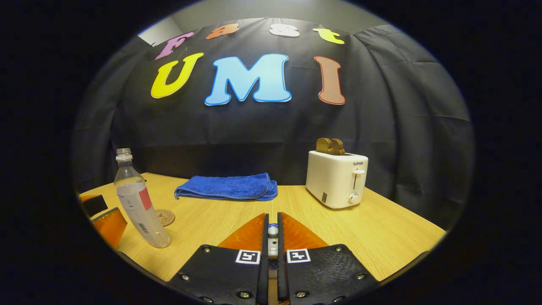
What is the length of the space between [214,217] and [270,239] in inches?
10.27

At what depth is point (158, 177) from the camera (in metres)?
0.523

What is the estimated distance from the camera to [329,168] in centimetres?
34.2

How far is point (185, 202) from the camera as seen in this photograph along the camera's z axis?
33.5 centimetres

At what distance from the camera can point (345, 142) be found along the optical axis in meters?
0.555

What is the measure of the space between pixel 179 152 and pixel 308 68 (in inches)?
29.40

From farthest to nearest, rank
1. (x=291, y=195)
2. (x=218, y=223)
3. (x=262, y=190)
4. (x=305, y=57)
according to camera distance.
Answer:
(x=305, y=57), (x=291, y=195), (x=262, y=190), (x=218, y=223)

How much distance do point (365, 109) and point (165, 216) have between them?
2.959 ft

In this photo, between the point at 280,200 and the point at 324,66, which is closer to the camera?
the point at 280,200

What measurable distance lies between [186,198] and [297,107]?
0.570 metres

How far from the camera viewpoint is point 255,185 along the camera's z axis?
0.446m

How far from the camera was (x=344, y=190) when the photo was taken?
307 mm

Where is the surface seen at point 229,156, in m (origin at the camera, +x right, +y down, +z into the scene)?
(-0.173, 0.005, 0.533)

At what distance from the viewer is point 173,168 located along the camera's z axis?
53.3 cm

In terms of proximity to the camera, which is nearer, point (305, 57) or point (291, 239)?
point (291, 239)

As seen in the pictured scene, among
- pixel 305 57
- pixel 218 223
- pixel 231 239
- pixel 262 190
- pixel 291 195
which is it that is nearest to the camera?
pixel 231 239

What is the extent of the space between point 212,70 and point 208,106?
0.216m

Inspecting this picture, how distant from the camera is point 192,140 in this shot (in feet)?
1.665

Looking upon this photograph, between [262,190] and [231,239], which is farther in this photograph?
[262,190]

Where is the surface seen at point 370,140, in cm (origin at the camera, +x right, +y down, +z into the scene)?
(47.2, -8.6, 52.3)

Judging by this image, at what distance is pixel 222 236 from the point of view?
0.216 metres

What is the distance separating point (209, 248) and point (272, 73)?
0.649 m

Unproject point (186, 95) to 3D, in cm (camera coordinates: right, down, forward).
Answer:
(-38.9, -31.0, 47.3)
